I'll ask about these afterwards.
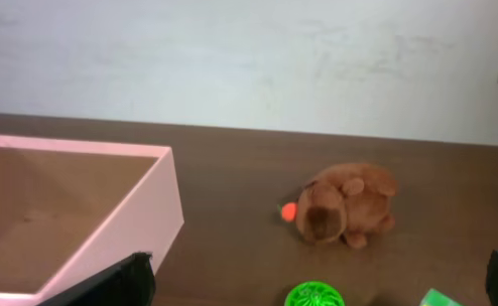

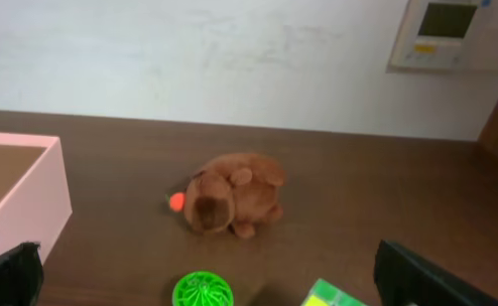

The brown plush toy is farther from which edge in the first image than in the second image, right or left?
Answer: left
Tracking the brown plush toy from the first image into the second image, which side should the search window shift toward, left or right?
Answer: left
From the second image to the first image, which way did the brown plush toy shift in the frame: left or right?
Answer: right
